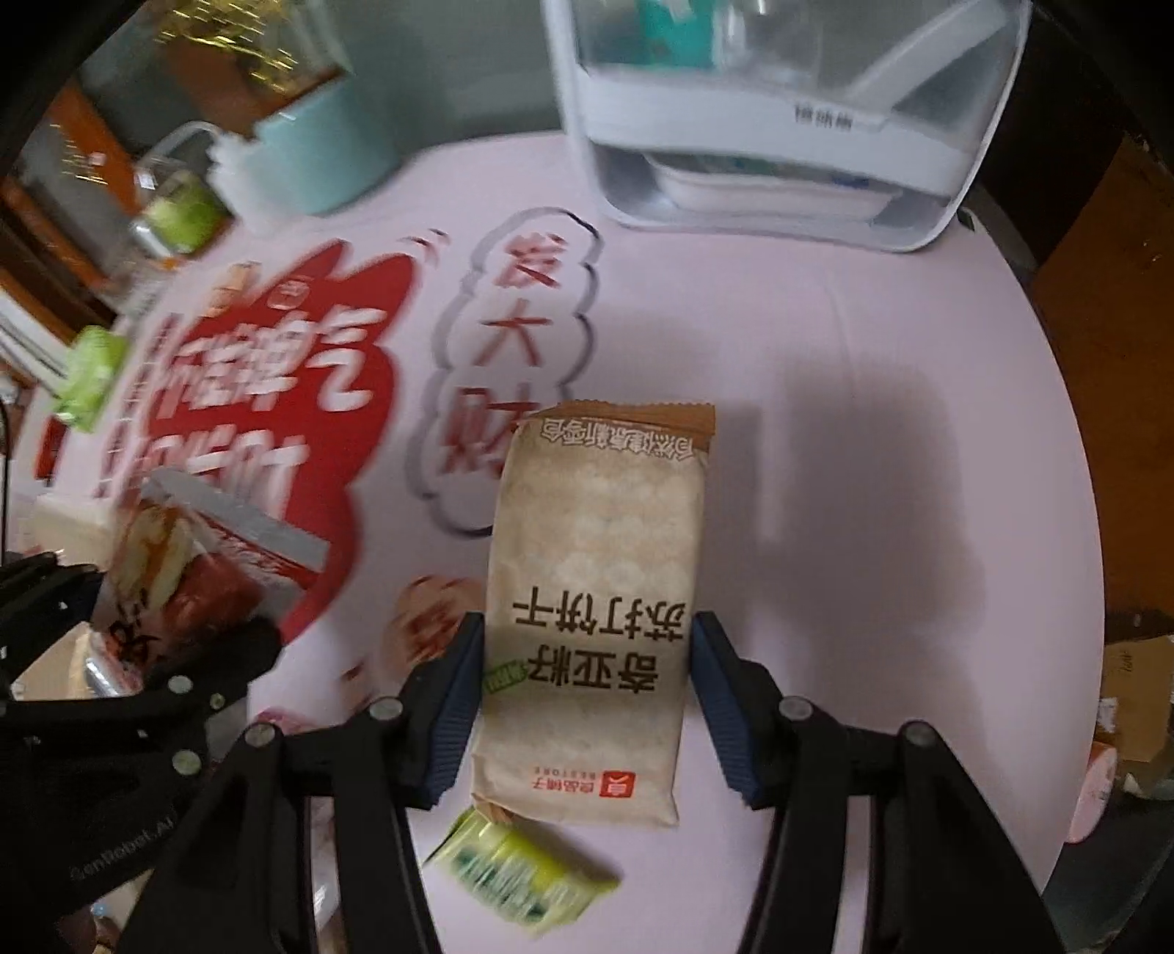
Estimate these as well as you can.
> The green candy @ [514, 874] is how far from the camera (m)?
0.128 m
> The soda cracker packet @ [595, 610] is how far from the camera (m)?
0.111 m
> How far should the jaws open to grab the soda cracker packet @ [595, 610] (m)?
0.053 m
